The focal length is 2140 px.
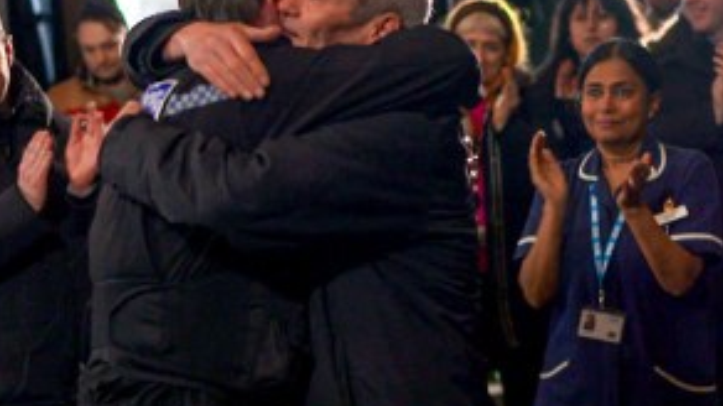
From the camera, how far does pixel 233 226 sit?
11.3ft

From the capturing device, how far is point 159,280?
3560mm

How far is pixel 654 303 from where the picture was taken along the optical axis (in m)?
5.21

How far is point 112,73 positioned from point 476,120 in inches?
72.3

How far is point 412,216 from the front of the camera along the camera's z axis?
141 inches

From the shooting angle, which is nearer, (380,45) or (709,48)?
(380,45)

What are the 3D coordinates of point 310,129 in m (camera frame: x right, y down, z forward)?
(-0.08, -0.12, 3.53)

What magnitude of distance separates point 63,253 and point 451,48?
192cm

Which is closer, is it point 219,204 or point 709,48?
point 219,204

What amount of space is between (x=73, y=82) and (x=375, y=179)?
5063mm

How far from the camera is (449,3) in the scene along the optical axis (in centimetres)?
1061

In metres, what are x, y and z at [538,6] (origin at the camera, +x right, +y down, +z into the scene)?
(0.93, -1.04, 11.27)

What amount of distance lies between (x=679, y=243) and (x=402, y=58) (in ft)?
5.96

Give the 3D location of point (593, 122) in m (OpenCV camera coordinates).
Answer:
(0.60, -0.21, 5.50)

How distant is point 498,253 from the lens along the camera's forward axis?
6.76m

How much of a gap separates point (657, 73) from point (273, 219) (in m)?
2.39

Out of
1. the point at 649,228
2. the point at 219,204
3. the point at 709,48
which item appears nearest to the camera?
the point at 219,204

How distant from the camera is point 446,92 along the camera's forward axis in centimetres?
358

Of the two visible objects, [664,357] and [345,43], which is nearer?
[345,43]

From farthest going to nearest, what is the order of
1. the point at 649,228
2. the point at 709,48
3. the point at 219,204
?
1. the point at 709,48
2. the point at 649,228
3. the point at 219,204

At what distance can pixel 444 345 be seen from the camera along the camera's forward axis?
362 centimetres

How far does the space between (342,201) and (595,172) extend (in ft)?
6.71

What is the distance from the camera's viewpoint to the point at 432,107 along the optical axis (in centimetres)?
359
